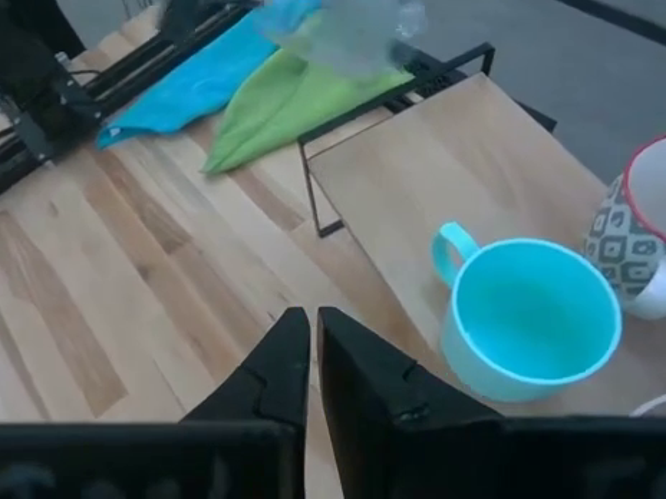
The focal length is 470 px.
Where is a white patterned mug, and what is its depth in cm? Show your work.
Location: (655, 238)
Opposite edges: (653, 142), (653, 319)
Size in the image = 319 - 142 = 177 px
Real size ~ 10.4 cm
Distance from the camera = focal length * real size / size in the image = 470 * 10.4 / 177 = 27.6 cm
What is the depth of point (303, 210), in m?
0.60
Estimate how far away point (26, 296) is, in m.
0.63
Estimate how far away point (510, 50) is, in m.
1.74
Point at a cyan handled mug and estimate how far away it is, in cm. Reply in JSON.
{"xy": [530, 336], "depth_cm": 31.2}
